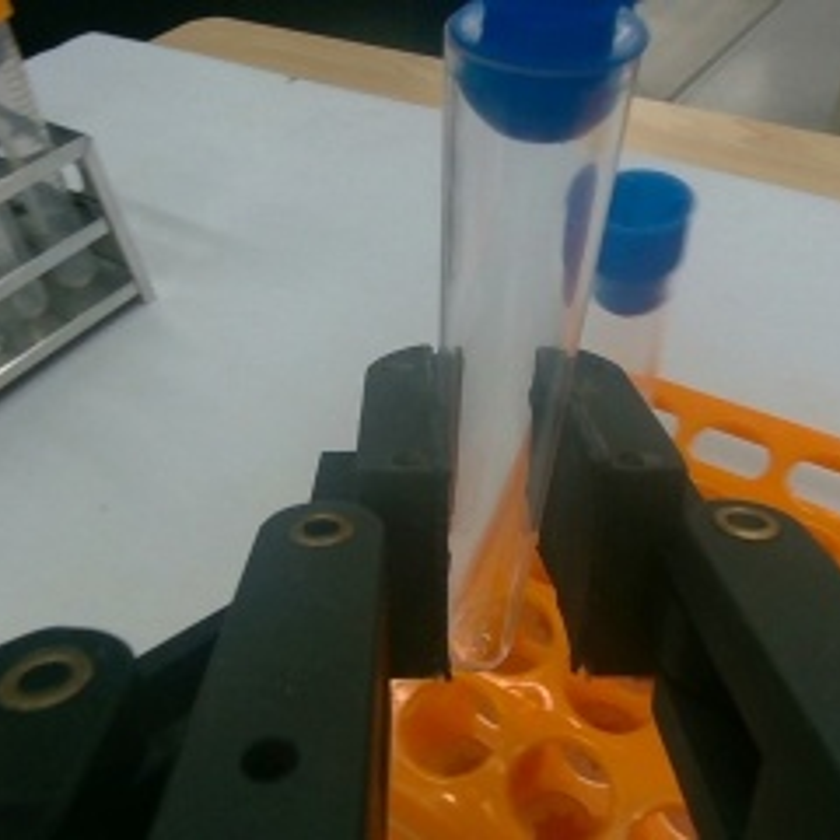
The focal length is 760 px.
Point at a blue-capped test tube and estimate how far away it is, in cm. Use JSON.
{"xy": [540, 54], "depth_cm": 4.6}
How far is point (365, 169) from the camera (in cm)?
38.3
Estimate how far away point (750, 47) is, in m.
2.07
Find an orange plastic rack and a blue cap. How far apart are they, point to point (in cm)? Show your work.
Orange plastic rack: pixel (530, 757), depth ≈ 13.7 cm
Blue cap: pixel (642, 250), depth ≈ 11.5 cm
Offset in the image plane ≈ 8.8 cm
Depth offset = 13.7 - 11.5 = 2.2 cm
Straight-line distance = sqrt(offset in the image plane^2 + depth offset^2) = sqrt(8.8^2 + 2.2^2) = 9.1 cm
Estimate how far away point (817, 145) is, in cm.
40.6
